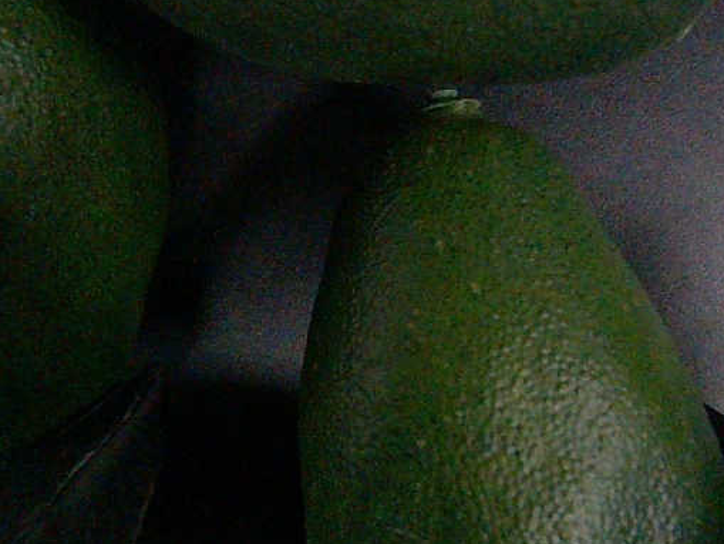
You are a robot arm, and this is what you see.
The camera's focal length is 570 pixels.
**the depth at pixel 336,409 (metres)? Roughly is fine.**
approx. 0.07 metres

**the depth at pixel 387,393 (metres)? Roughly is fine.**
approx. 0.06 metres

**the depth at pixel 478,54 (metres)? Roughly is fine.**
approx. 0.06 metres

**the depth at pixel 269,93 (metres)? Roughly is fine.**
approx. 0.10 metres

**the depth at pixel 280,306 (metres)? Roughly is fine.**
approx. 0.11 metres

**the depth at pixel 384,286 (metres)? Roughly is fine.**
approx. 0.07 metres

